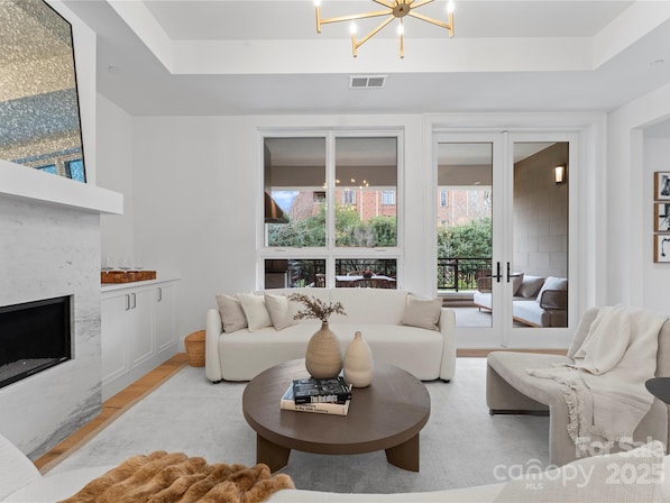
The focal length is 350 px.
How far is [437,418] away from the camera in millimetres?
2471

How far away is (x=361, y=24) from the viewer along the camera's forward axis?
114 inches

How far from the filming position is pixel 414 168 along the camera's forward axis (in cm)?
416

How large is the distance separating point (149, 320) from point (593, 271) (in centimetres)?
491

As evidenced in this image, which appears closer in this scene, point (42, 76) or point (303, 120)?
point (42, 76)

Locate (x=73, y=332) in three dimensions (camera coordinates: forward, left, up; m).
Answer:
(2.35, 1.76, -0.55)

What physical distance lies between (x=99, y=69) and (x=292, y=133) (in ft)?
6.50

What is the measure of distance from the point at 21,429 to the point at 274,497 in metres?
1.96

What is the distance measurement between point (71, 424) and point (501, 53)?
14.4ft

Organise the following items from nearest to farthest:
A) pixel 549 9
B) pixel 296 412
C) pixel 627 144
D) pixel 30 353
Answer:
pixel 296 412 → pixel 30 353 → pixel 549 9 → pixel 627 144

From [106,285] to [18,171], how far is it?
1.43m

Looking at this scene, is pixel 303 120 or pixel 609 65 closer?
pixel 609 65

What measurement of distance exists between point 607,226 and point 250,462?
14.5 ft

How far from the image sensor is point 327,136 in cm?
429

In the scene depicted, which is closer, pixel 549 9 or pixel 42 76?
pixel 42 76

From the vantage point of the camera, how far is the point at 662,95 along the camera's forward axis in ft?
11.2

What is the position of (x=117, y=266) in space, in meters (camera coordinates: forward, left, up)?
(3.87, 2.40, -0.17)

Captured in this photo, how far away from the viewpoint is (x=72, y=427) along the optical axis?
2.29 m

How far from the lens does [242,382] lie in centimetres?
314

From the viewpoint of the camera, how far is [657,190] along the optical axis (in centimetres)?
409

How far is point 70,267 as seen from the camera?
7.61 ft

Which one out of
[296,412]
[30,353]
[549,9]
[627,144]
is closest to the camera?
[296,412]

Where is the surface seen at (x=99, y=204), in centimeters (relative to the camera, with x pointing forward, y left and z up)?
(239, 161, 32)
